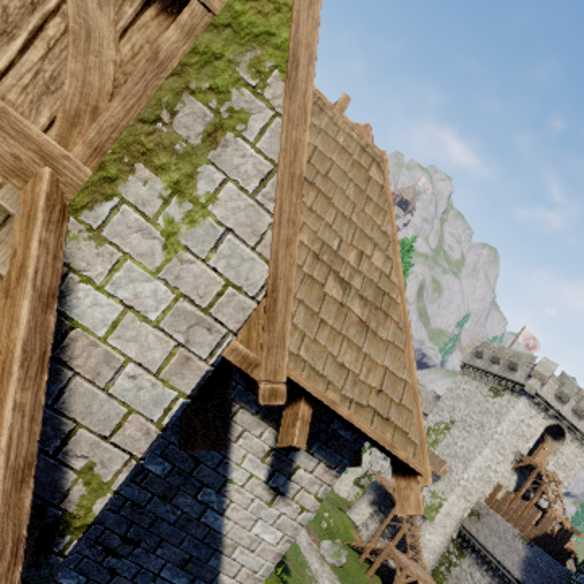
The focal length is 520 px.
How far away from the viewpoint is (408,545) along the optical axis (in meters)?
41.5

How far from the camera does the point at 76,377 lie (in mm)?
2291

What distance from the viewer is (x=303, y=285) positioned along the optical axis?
5.75 metres

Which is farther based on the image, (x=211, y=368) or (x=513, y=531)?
(x=513, y=531)

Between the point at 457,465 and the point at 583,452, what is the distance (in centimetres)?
1193

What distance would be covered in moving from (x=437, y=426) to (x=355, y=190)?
4878cm

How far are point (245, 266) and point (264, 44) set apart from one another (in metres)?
1.00

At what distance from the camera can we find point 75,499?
233 centimetres

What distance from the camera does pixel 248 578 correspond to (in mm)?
5854

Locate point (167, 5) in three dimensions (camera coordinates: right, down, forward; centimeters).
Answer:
(-55, -126, 236)

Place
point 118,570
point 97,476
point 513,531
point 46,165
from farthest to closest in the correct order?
point 513,531
point 118,570
point 97,476
point 46,165

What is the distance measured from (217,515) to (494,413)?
45.7 m

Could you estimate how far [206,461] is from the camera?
221 inches

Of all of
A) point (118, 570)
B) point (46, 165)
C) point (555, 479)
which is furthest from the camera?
point (555, 479)

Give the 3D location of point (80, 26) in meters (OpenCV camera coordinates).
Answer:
(-0.91, -1.13, 2.26)

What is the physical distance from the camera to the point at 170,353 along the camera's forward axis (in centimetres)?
239

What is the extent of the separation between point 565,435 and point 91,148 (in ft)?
173

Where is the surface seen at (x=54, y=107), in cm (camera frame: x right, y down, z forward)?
(-103, -79, 227)

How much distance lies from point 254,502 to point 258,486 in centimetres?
20

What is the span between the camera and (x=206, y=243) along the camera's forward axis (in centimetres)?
239

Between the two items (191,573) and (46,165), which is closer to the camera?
(46,165)

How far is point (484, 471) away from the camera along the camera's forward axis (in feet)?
146
